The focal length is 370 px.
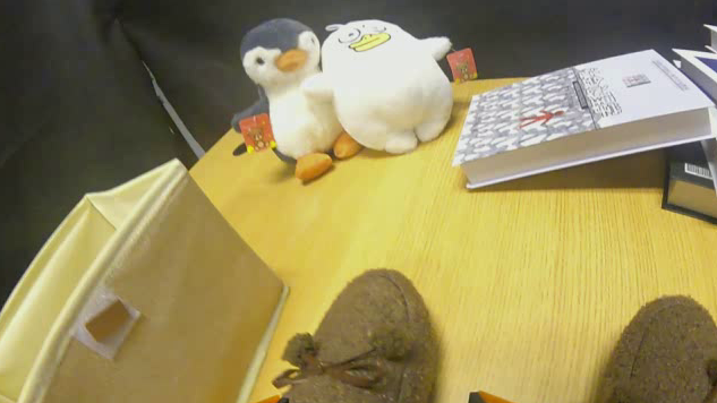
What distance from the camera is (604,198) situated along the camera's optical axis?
280mm

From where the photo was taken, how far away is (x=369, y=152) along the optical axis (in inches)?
19.09

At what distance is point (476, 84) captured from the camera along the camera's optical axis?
545 millimetres

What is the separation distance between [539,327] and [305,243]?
0.247m

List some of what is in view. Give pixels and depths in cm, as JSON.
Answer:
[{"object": "beige fabric storage box", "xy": [153, 320], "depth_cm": 19.5}, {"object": "penguin", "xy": [283, 88], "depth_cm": 43.6}, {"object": "white duck", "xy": [380, 83], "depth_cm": 39.7}, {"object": "wooden table", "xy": [549, 286], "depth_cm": 23.5}]

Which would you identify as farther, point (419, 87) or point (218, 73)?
point (218, 73)

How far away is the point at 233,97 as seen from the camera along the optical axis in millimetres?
882

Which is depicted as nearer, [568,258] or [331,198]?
[568,258]

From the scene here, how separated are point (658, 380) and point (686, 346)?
0.082ft

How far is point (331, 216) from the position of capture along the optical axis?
1.318 ft

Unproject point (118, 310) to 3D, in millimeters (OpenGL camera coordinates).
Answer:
(-141, -66, -174)

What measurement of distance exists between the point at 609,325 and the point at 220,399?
0.287 m

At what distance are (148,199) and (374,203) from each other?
0.234 metres

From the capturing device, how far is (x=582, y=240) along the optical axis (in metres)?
0.256

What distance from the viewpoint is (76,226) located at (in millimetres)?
321

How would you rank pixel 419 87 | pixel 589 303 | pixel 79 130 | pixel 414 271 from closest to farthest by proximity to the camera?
pixel 589 303 → pixel 414 271 → pixel 419 87 → pixel 79 130

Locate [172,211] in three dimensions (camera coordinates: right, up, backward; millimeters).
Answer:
(-125, -3, -229)

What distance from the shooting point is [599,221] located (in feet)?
0.864
